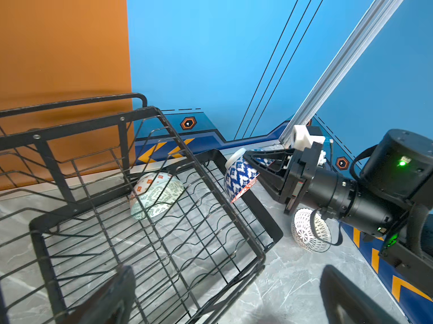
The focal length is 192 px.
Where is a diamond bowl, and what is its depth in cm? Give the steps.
Location: (240, 177)
Edges: (229, 159), (246, 191)
Apparent size = √((246 - 229)² + (191 - 159)²) = 36 px
Physical size ≈ 6.1 cm
Distance from the camera = focal length · physical size / apparent size = 192 · 6.1 / 36 = 32.5 cm
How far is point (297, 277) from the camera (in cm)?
48.8
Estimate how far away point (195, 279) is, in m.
0.405
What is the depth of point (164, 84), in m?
0.398
